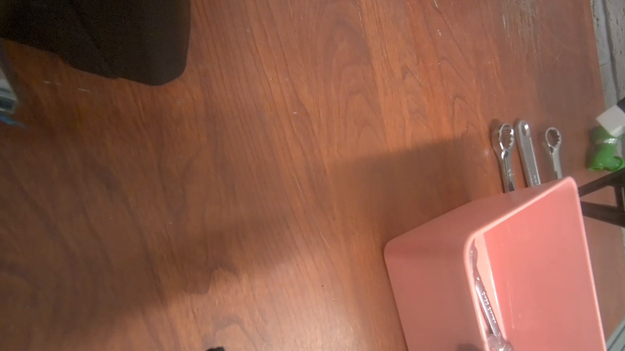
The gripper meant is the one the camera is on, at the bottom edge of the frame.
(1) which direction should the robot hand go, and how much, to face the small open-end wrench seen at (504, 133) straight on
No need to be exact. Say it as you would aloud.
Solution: twenty centimetres right / three centimetres up
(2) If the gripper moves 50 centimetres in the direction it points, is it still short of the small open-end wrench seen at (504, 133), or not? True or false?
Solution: false
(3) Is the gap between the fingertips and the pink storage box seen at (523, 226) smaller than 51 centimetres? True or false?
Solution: true
